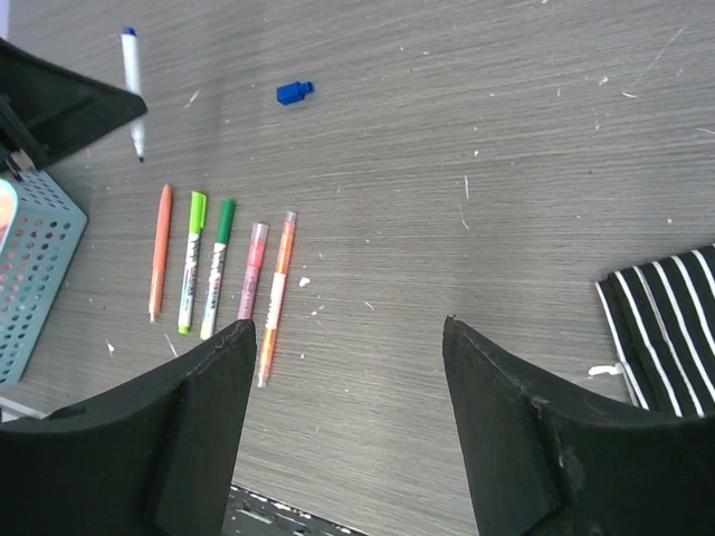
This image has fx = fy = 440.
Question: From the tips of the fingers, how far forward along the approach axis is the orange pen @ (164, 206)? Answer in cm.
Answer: 26.3 cm

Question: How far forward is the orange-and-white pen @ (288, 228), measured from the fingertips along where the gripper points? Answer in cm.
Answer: 19.1 cm

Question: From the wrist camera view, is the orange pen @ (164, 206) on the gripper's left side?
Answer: Yes

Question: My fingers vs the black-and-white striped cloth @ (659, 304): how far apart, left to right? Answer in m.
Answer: 0.170 m to the right

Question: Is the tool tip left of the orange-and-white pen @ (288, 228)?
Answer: No

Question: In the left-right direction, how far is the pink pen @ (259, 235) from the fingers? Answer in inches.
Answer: 3.1 in to the left

